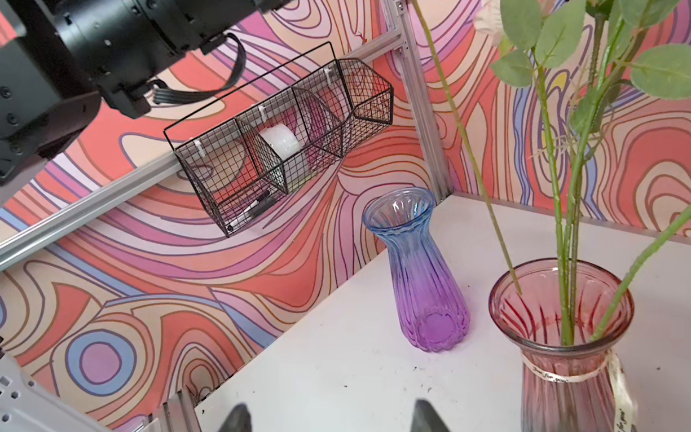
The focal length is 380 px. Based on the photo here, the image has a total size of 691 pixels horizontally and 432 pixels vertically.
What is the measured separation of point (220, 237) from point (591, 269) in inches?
23.33

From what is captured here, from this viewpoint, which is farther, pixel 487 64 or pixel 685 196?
pixel 487 64

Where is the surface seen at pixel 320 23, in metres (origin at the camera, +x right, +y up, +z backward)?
(-0.052, 0.360, -0.741)

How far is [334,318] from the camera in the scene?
0.732 m

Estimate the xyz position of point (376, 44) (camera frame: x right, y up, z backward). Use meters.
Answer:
(0.062, 0.342, -0.798)

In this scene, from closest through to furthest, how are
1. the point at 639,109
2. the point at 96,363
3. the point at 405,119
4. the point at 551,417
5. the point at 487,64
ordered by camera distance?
the point at 551,417
the point at 639,109
the point at 96,363
the point at 487,64
the point at 405,119

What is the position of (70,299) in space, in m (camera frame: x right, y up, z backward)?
(-0.453, -0.127, -0.598)

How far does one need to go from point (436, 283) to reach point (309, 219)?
0.352 m

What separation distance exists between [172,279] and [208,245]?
86 millimetres

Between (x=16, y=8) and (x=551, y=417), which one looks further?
(x=551, y=417)

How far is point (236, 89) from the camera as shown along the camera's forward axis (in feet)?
2.133

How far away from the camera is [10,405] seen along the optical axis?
31.5cm

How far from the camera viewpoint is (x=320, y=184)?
81.4cm

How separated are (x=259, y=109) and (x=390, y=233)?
1.135 feet

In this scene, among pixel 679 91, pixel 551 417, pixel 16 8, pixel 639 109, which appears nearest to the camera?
pixel 16 8

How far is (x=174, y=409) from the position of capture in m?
0.686

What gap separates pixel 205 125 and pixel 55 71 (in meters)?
0.467

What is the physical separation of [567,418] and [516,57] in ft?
0.983

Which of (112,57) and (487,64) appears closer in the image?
(112,57)

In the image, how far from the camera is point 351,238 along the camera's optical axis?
0.885 m

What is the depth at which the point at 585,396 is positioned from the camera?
0.314m

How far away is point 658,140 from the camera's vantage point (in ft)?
1.935

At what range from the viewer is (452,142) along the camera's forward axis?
91.2cm
